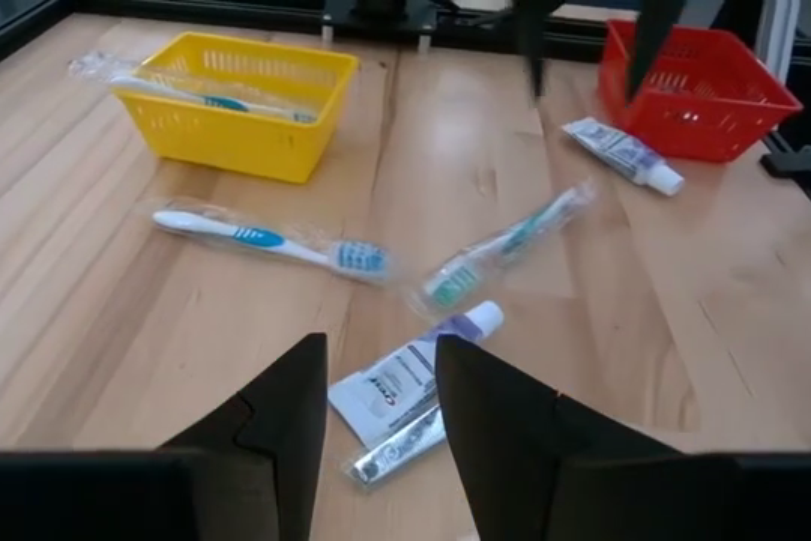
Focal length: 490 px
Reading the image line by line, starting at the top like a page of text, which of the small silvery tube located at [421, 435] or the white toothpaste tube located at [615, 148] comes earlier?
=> The white toothpaste tube
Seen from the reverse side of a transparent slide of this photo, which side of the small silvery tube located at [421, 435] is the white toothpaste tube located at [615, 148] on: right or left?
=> Left
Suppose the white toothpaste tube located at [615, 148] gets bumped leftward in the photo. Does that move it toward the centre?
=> Yes
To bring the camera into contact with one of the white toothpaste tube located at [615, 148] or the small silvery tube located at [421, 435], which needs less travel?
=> The small silvery tube
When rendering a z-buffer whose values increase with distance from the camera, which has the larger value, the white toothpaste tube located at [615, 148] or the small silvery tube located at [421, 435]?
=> The white toothpaste tube
